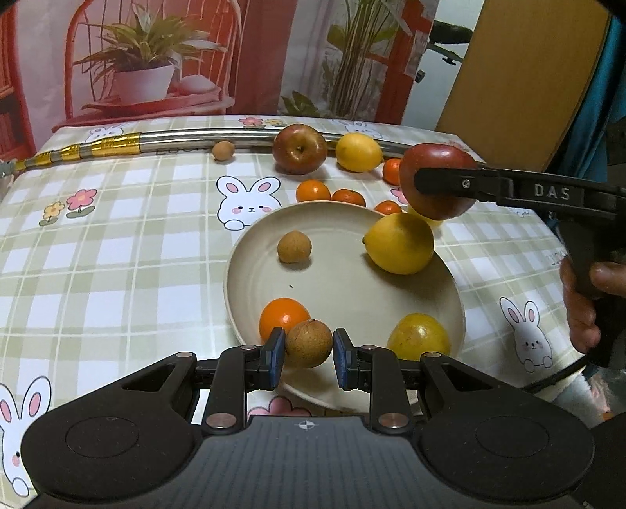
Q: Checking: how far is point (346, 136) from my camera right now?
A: 34.1 centimetres.
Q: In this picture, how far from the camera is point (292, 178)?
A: 32.4 centimetres.
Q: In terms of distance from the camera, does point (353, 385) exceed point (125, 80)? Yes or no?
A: No.
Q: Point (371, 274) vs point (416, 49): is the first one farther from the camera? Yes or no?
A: No.
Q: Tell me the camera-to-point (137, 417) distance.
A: 5.3 centimetres.
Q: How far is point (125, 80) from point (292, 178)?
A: 47.6 centimetres.
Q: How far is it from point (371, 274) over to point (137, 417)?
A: 21.6 centimetres.
